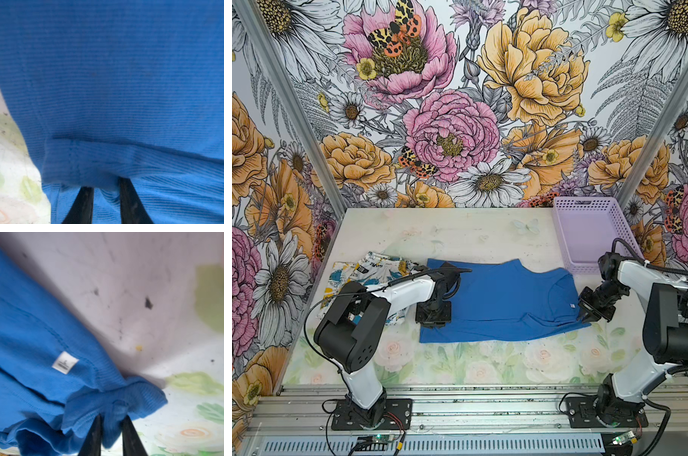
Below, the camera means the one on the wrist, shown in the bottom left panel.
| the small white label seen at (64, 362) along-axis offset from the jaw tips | 0.6 inches |
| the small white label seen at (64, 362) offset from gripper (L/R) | left: 1.3 inches |
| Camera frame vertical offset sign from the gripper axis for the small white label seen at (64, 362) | up |
